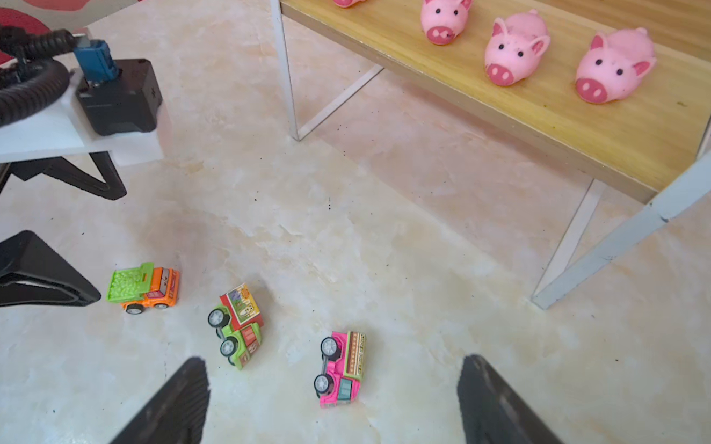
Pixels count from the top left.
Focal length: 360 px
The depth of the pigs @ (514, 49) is 203 millimeters.
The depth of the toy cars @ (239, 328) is 287 millimeters.
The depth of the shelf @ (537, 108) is 212 millimeters.
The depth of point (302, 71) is 469 millimeters.
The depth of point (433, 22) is 228 millimeters.
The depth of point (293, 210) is 367 millimeters.
